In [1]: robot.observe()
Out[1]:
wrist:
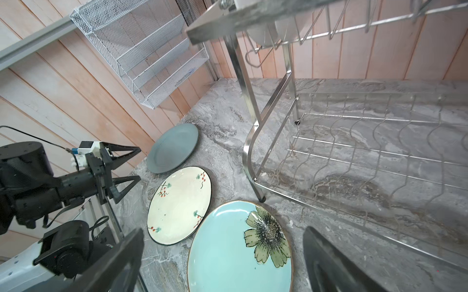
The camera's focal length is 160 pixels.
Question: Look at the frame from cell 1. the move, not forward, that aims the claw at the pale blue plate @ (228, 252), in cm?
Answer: Right by 0.6 centimetres and down by 23.7 centimetres.

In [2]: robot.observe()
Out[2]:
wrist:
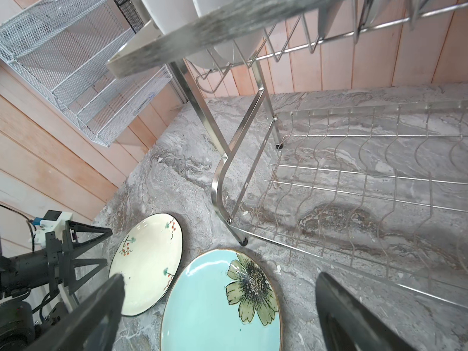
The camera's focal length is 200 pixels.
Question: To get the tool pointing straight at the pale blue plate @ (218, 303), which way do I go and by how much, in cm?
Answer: Left by 0.6 centimetres and down by 23.7 centimetres.

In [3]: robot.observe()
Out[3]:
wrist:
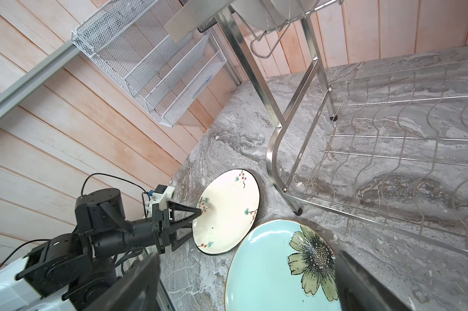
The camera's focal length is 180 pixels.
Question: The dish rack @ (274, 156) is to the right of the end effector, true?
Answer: Yes.

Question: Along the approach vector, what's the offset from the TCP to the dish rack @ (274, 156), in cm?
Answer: 18.7 centimetres.

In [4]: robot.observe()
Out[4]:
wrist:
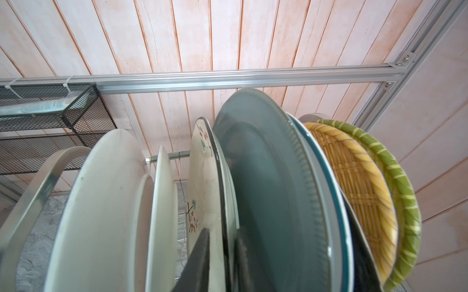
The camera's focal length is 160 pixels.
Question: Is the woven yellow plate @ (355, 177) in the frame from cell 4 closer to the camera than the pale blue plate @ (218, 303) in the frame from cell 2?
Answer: Yes.

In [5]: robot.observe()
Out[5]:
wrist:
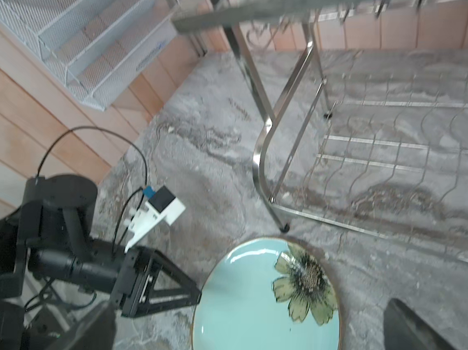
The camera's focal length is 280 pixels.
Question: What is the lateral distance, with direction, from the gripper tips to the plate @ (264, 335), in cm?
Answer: Right by 1.6 centimetres.

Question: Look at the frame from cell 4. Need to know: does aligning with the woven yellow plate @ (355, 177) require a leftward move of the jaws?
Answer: No.

